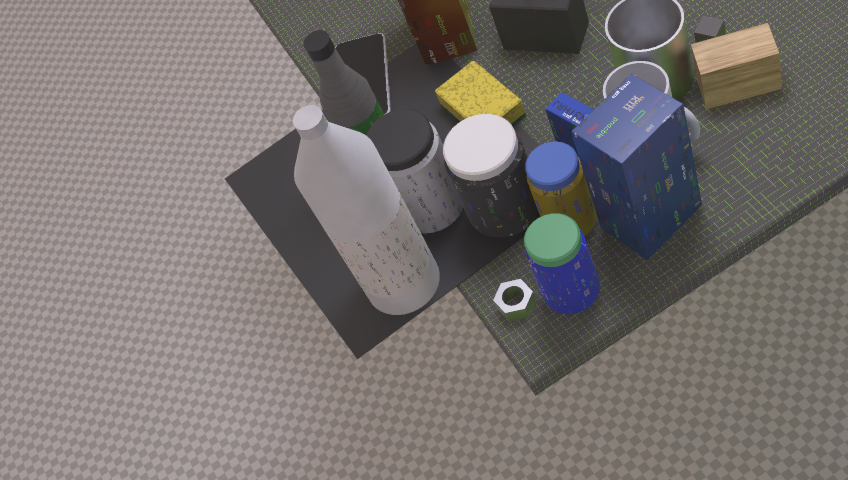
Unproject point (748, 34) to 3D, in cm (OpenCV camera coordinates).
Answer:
(36.6, -23.2, 142.2)

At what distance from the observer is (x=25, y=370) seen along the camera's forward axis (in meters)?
2.457

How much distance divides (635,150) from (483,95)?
331 millimetres

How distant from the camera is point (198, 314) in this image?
7.910 feet

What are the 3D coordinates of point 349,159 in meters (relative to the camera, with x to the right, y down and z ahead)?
(-0.072, -0.078, 1.228)

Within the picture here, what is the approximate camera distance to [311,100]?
2.628 m

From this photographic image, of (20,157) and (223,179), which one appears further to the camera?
(20,157)

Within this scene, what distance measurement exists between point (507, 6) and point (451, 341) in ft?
2.747

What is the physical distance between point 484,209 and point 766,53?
14.11 inches

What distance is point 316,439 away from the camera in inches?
86.29

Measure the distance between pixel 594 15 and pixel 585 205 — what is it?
1.076 feet

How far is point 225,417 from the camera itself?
226.9 centimetres

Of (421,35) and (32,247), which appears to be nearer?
(421,35)

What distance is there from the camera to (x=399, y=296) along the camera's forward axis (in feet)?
4.576

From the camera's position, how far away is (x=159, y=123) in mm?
2718

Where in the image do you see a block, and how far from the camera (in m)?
(709, 29), 1.489 m

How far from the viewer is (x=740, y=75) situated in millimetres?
1420

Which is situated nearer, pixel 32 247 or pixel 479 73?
pixel 479 73
